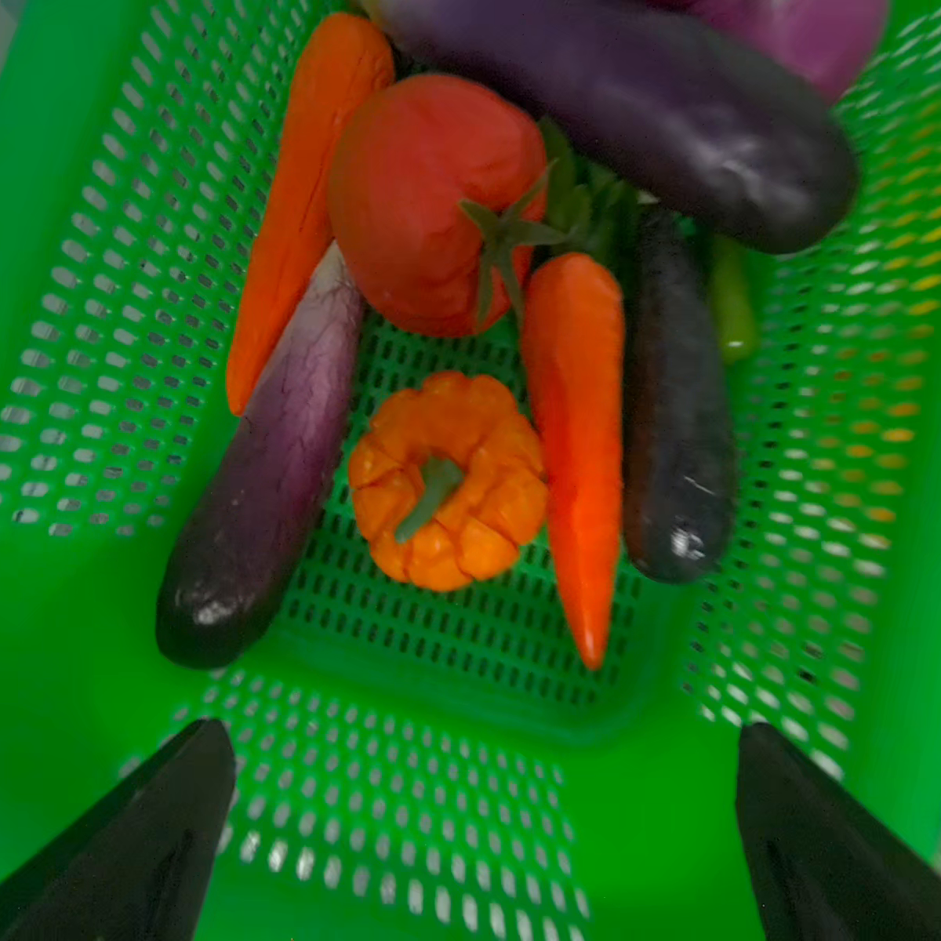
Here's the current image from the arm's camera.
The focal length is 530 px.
1. Which direction, left or right, would a camera pan that heads toward the long purple eggplant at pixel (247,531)?
[1] left
[2] right
[1]
2. If the long purple eggplant and the orange carrot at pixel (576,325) were packed in a box in reverse order from how the photo shows them, which side would the long purple eggplant be on, left or right?
[1] left
[2] right
[2]
